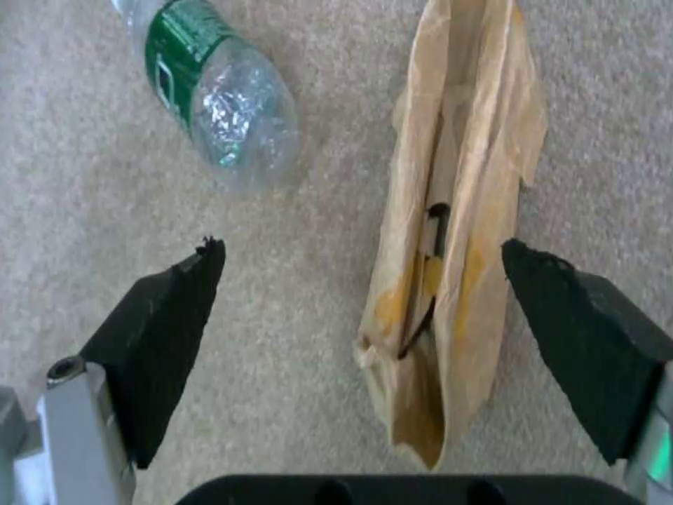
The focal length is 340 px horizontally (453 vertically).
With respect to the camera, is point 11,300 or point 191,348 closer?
point 191,348

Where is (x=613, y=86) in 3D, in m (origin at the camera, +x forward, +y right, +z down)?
(0.186, 0.150, -0.068)

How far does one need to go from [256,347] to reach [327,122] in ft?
0.41

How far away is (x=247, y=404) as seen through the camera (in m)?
0.23

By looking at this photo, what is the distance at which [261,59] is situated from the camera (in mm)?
198

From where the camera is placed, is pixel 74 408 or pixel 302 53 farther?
pixel 302 53

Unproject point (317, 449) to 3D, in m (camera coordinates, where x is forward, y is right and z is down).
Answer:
(0.215, -0.013, 0.093)

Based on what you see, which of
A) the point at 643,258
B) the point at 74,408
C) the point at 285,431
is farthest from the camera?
the point at 285,431

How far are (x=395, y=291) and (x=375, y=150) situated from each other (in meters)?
0.09

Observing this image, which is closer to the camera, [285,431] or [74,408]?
[74,408]

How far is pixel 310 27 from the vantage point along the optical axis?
0.24 meters

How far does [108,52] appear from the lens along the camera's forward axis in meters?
0.29

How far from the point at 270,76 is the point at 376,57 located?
0.236ft

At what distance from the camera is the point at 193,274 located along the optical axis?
0.341ft

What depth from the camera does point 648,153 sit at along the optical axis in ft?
0.59

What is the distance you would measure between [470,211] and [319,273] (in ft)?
0.33

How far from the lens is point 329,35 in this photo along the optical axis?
23.5cm

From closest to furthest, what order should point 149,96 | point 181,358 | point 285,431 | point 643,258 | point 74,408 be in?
point 74,408 < point 181,358 < point 643,258 < point 285,431 < point 149,96

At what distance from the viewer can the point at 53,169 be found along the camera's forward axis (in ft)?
0.99

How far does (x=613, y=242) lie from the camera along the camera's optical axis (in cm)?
18.0

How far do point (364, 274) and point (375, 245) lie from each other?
0.050ft

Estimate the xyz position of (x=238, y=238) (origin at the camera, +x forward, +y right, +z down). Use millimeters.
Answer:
(243, -71, -8)

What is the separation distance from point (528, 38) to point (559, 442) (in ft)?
0.56
